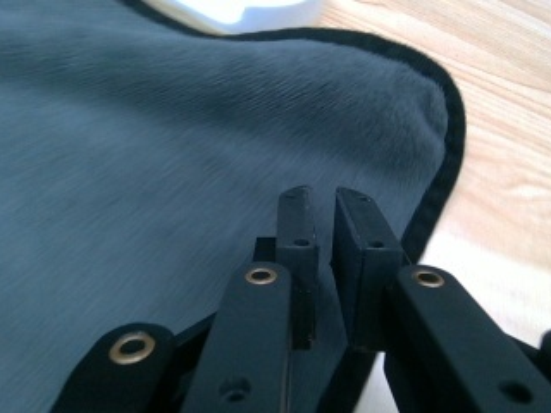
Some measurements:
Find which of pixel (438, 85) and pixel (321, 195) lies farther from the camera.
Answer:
Pixel (438, 85) lies farther out.
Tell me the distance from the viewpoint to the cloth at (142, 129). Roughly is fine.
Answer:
I'd say 132 millimeters.
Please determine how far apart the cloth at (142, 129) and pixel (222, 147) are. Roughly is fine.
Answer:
That's roughly 29 millimeters.
